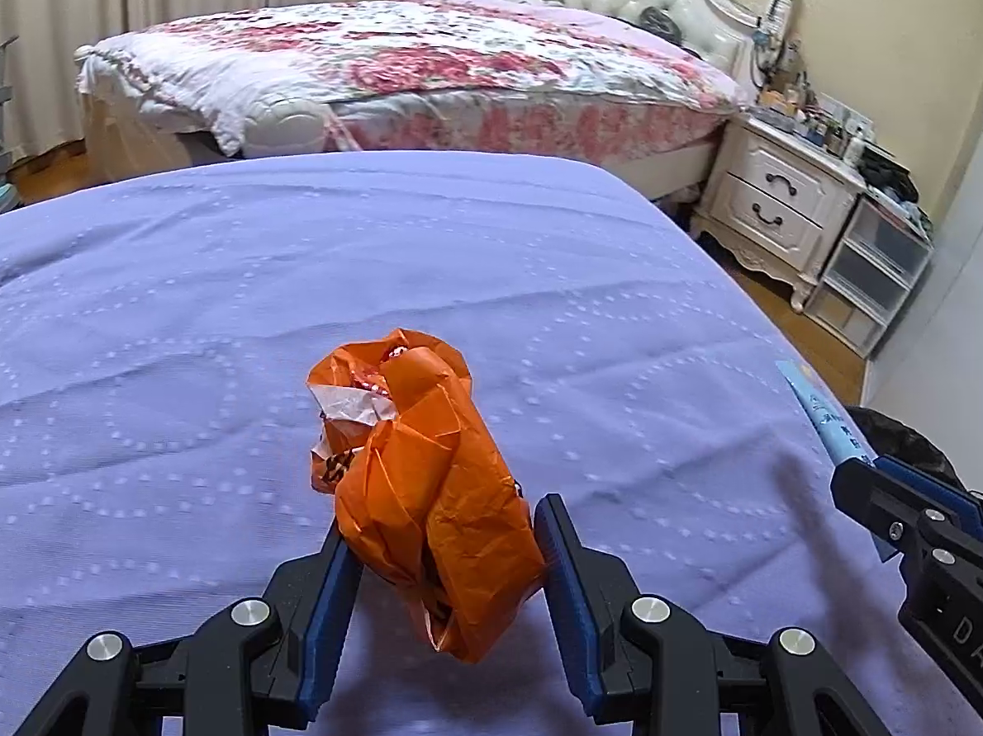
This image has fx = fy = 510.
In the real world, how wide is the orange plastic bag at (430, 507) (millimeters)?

36mm

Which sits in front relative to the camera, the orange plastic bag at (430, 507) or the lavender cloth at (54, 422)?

the orange plastic bag

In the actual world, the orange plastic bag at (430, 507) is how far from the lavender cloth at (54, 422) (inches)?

6.5in

